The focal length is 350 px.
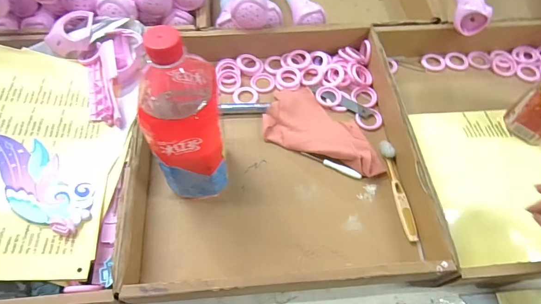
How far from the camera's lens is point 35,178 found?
394mm

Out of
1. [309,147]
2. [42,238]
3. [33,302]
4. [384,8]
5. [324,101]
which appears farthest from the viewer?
[384,8]

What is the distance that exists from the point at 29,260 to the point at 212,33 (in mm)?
381

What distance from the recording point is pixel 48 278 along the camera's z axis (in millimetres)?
345

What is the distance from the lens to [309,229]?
1.402 feet

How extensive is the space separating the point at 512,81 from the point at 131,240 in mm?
602

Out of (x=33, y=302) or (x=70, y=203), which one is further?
(x=70, y=203)

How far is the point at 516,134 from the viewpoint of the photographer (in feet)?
1.642

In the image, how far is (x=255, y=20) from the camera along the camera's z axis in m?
0.515

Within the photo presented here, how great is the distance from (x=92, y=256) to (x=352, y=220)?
0.989 feet

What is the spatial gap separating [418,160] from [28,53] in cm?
54.1

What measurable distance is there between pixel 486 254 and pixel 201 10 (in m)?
0.523

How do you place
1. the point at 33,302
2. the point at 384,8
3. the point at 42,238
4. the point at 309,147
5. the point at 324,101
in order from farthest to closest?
the point at 384,8
the point at 324,101
the point at 309,147
the point at 42,238
the point at 33,302

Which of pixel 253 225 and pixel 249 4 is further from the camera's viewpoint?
pixel 249 4

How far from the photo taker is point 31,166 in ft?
1.320

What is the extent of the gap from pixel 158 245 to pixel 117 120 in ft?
0.561

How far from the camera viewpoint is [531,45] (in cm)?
59.5

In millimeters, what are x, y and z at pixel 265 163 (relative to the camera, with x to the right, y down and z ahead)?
(-7, 16, 472)

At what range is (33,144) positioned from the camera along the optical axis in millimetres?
421

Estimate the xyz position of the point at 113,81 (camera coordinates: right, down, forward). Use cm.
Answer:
(-20.9, -9.4, 46.3)

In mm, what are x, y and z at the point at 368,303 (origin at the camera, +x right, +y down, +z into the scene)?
(109, 170, 387)

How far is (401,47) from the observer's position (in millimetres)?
576

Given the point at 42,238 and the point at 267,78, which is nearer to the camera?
the point at 42,238
